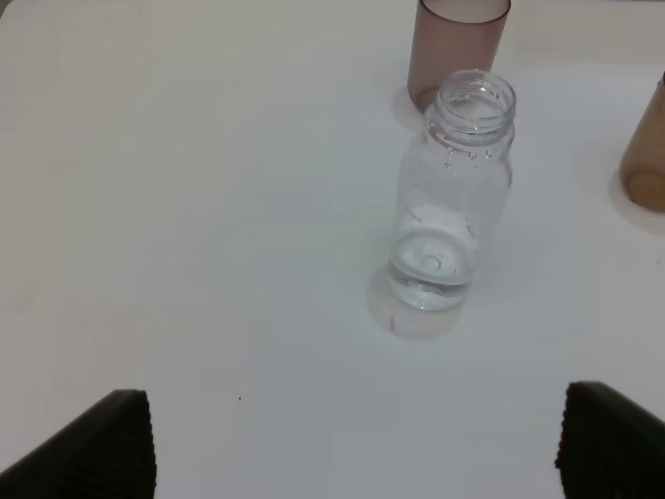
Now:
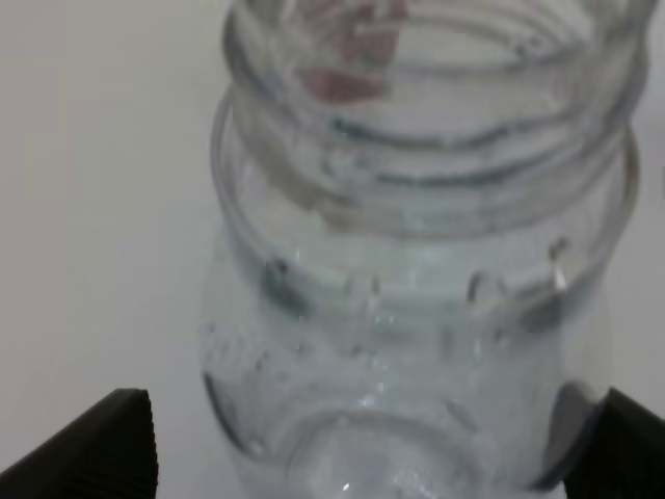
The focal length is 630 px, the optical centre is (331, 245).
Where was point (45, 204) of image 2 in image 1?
[310, 143]
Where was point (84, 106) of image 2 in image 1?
[329, 97]
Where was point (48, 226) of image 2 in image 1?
[312, 154]
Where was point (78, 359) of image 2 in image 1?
[324, 211]
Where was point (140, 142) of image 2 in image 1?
[355, 122]
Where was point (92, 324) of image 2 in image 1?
[330, 199]
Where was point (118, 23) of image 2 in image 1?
[348, 50]
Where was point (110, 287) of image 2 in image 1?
[338, 186]
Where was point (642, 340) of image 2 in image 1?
[565, 258]
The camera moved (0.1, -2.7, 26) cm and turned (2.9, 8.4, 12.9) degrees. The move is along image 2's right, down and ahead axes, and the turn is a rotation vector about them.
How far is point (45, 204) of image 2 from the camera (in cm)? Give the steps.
In image 1: (310, 143)
Lens distortion: small
With the camera's turn undone = (310, 143) rotated by (-2.9, -8.4, -12.9) degrees = (199, 191)
Shift in x = 199 - 45 = 154 px
Pixels from centre = 199 - 331 = -132 px
Depth = (focal length * move right - pixels from centre * move ahead) / shift = (630 * 0.1 - (-132) * 26) / 154 = (63 - (-3432)) / 154 = 3495 / 154 = 22.7 cm
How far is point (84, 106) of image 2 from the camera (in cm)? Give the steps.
In image 1: (329, 97)
Lens distortion: small
With the camera's turn undone = (329, 97) rotated by (-2.9, -8.4, -12.9) degrees = (207, 143)
Shift in x = 207 - 84 = 123 px
Pixels from centre = 207 - 331 = -124 px
Depth = (focal length * move right - pixels from centre * move ahead) / shift = (630 * 0.1 - (-124) * 26) / 123 = (63 - (-3224)) / 123 = 3287 / 123 = 26.7 cm
